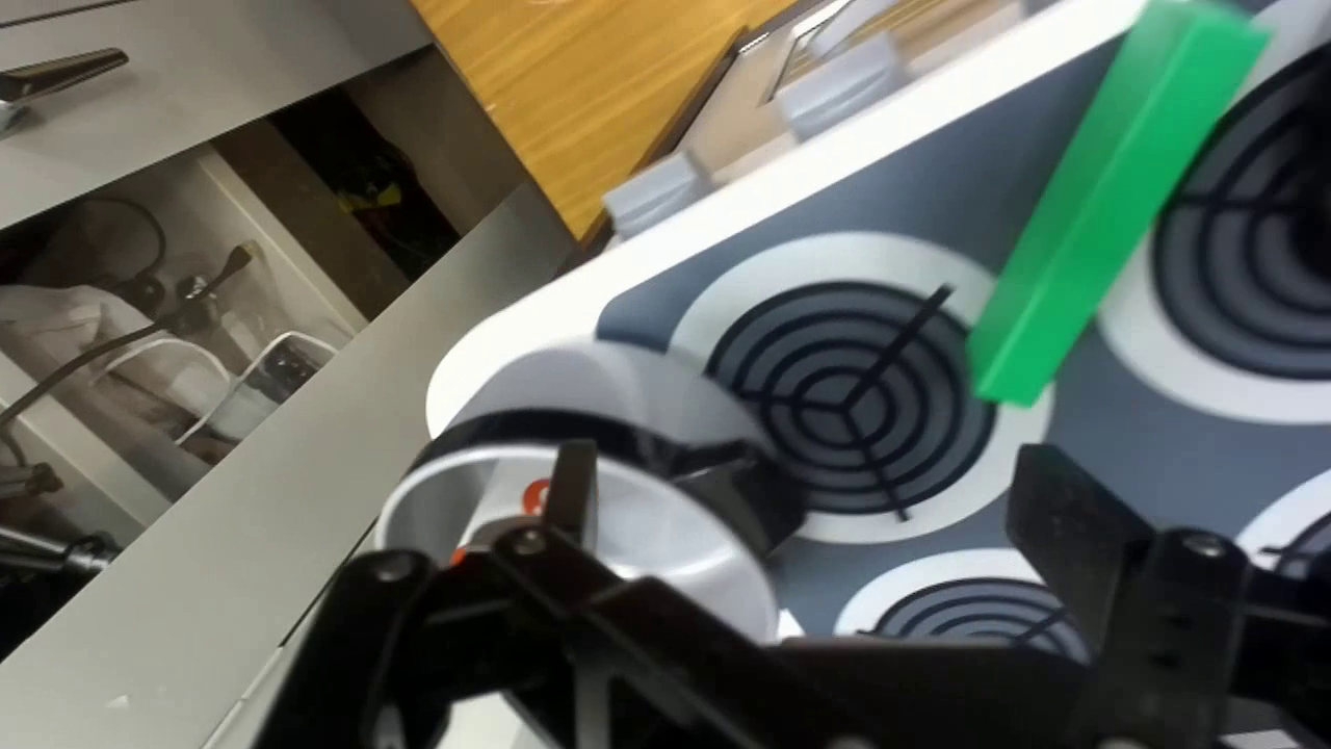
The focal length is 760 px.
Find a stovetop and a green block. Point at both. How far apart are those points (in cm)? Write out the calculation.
Stovetop: pixel (1185, 404), depth ≈ 21.4 cm
Green block: pixel (1190, 50), depth ≈ 14.4 cm
Gap across the image ≈ 8.3 cm
Depth gap = 21.4 − 14.4 = 7.0 cm
Straight-line distance = √(gap across the image² + depth gap²) = √(8.3² + 7.0²) = 10.9 cm
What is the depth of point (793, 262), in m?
0.216
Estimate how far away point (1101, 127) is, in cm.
16.7
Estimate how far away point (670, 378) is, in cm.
22.5
